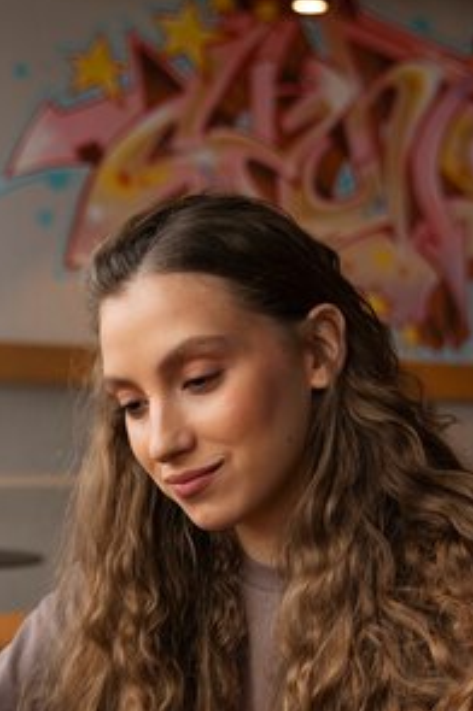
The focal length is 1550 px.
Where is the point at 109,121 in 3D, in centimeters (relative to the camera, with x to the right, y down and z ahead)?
(-45, -83, 558)

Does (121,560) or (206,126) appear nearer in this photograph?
(121,560)

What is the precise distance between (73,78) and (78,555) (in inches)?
161

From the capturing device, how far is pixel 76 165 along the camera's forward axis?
217 inches

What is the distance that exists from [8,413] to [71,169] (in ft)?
2.98

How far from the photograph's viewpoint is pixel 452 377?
5930mm

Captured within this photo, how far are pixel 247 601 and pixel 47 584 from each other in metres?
3.93

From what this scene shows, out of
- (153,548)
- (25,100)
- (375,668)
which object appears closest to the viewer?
(375,668)

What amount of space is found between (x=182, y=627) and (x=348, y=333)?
0.33 m

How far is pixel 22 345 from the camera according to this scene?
17.0 feet

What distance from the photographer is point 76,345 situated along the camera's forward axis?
5368 mm

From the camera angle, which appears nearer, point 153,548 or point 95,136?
point 153,548

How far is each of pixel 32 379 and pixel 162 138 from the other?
1072 mm

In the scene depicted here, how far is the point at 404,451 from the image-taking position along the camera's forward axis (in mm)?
1418

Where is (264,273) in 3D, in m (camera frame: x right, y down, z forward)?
(0.02, -0.07, 1.40)

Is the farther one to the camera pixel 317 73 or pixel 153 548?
pixel 317 73

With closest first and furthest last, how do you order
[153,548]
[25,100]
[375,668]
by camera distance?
[375,668] → [153,548] → [25,100]

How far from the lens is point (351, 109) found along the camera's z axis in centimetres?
603

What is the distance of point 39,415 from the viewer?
17.4 ft

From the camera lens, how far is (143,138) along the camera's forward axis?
564 centimetres

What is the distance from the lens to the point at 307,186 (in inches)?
235

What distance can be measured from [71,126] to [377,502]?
4.27 metres

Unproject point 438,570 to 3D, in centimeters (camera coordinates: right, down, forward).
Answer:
(17, 18, 132)
